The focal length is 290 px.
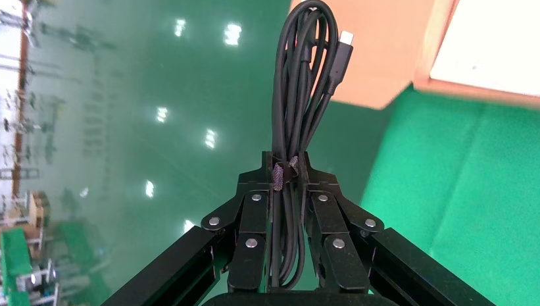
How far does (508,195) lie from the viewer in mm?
345

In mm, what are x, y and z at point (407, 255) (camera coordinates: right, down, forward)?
(44, 33, 91)

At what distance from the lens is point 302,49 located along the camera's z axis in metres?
0.15

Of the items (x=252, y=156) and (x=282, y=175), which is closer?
(x=282, y=175)

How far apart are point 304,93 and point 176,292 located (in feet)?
0.36

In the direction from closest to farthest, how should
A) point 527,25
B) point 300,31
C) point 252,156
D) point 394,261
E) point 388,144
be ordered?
point 394,261 → point 300,31 → point 527,25 → point 388,144 → point 252,156

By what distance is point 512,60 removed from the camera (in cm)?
33.2

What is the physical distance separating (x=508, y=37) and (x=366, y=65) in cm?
16.0

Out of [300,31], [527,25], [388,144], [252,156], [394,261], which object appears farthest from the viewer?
[252,156]

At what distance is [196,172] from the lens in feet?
2.49

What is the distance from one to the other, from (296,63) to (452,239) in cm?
37.0

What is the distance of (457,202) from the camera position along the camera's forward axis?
380mm

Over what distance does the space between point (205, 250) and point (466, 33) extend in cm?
42.0

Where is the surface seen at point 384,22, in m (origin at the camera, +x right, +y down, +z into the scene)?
(0.154, -0.176, 0.386)

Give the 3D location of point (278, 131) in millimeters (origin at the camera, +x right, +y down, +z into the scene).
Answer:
(5, -12, 158)

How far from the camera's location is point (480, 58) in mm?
352

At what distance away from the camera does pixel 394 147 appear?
0.43 metres

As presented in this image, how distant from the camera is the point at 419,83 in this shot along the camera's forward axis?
39.5 centimetres

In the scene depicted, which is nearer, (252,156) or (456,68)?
(456,68)

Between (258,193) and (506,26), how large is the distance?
39.0 cm

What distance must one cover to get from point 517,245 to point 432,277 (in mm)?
367

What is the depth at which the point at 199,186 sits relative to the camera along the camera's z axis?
75.1 cm

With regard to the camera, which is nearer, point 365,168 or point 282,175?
point 282,175
